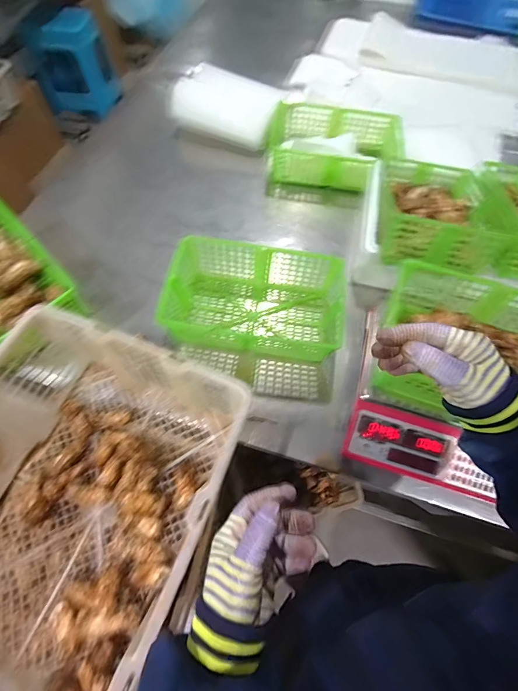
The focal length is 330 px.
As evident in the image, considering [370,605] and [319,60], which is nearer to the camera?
[370,605]

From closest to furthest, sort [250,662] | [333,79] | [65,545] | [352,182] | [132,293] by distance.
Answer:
[250,662], [65,545], [132,293], [352,182], [333,79]

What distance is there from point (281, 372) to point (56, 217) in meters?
0.82

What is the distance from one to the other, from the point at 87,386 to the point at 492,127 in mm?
1262

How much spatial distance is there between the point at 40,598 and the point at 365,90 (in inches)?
57.52

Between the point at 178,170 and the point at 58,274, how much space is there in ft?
1.59

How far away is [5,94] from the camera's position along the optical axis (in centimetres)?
154.1

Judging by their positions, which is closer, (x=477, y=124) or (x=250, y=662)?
(x=250, y=662)

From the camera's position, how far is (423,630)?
8.47 inches

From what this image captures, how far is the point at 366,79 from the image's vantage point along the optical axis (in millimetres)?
1049

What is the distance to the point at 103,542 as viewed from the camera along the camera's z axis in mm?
512

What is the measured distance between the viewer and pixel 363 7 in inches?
54.49

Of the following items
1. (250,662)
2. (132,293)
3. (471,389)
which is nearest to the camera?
(250,662)

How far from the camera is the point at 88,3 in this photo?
195.5cm

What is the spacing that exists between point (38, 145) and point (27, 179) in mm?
212

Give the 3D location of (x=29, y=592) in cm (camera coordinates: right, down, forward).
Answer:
(-34.3, 36.8, 49.6)

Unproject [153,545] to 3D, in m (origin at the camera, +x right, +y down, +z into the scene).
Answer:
(-0.157, 0.298, 0.495)

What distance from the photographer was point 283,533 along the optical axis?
0.33 m

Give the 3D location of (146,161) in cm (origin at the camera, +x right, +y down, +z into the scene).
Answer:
(-36.5, -59.5, 107.2)

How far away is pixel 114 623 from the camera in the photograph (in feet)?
1.45

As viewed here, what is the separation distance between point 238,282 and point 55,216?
0.64 m

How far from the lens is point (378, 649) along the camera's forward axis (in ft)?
0.72

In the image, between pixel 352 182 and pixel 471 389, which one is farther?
pixel 352 182
